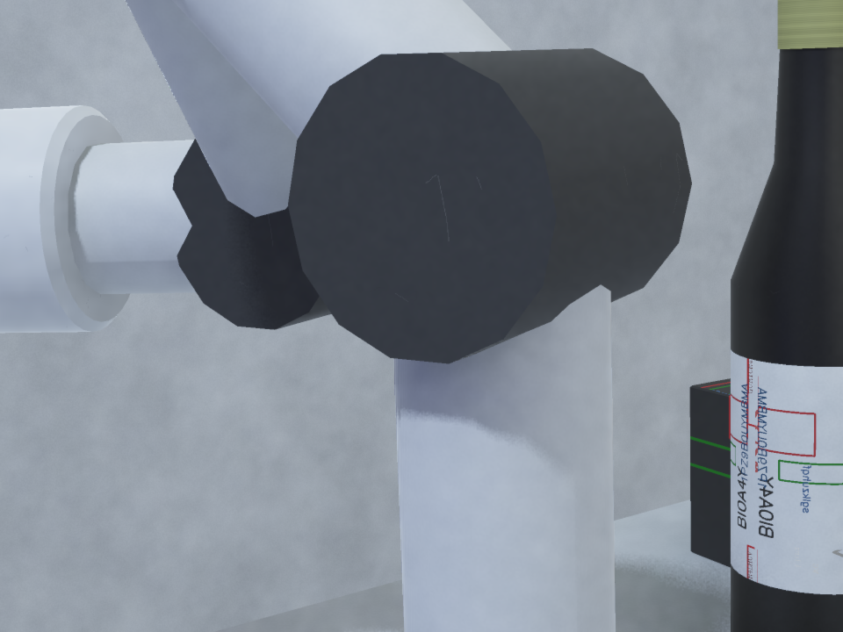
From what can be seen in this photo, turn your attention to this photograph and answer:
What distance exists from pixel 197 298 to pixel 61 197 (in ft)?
1.483

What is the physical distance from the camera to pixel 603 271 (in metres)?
0.298

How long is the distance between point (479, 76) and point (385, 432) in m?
0.713

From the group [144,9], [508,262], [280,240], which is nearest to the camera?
[508,262]

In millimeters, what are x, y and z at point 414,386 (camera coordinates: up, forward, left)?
(-15, 306, 2)

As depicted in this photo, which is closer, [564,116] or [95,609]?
[564,116]

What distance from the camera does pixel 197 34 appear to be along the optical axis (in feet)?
1.193

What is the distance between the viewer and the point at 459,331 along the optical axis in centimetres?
28.4

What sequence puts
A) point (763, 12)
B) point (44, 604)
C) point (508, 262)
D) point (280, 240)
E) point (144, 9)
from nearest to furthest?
point (508, 262) < point (144, 9) < point (280, 240) < point (44, 604) < point (763, 12)

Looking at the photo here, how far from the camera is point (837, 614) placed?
481mm

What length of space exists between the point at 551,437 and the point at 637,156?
0.196 ft

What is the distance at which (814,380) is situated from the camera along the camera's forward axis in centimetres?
47.0

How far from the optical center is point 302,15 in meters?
0.304

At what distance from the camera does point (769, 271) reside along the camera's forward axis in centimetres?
47.5

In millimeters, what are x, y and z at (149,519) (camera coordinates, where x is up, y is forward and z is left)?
(-121, 882, 161)

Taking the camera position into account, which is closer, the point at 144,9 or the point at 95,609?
the point at 144,9

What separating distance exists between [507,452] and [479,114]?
6.9cm

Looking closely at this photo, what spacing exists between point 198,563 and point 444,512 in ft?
2.055

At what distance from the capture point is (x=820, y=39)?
18.34 inches

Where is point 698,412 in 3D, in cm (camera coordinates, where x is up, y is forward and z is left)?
(-4.1, 63.0, -11.7)

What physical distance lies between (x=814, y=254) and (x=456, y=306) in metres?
0.218

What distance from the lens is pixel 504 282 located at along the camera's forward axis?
277 millimetres
